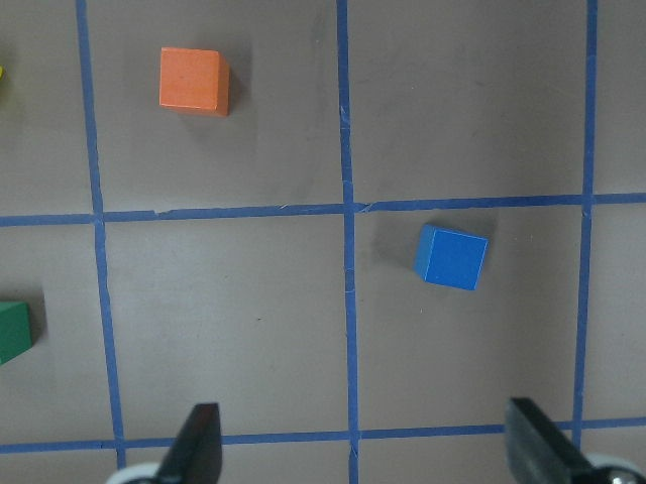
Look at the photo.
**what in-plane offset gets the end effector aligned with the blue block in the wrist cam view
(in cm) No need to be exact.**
right: 10 cm; up: 1 cm

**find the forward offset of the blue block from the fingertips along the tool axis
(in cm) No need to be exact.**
roughly 26 cm

